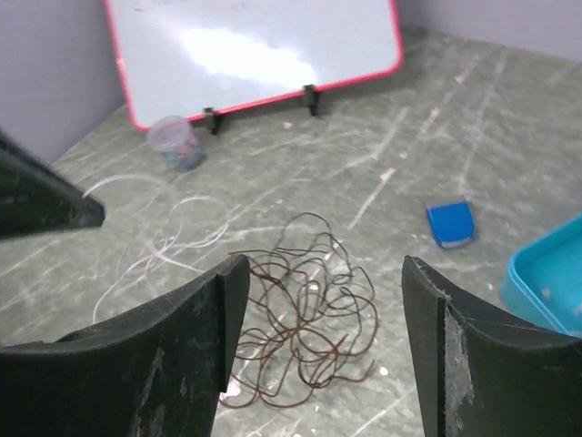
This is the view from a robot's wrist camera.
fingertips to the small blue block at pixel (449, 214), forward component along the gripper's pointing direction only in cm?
18.6 centimetres
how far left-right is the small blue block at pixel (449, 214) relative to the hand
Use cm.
right 11.9 centimetres
